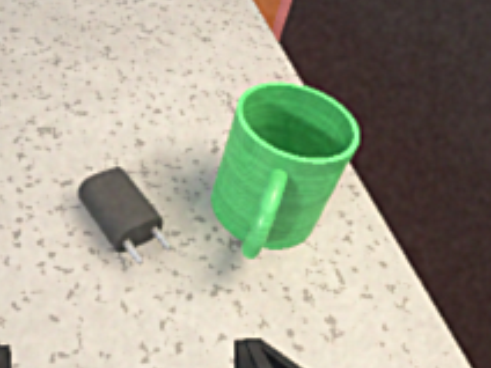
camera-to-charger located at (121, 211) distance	289 millimetres.
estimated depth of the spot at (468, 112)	744 millimetres.
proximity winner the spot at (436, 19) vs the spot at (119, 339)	The spot at (119, 339).
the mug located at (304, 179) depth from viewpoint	284 millimetres.
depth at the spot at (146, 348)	262 millimetres.
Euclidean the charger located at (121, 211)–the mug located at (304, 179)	104 millimetres.
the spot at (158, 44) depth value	460 millimetres.
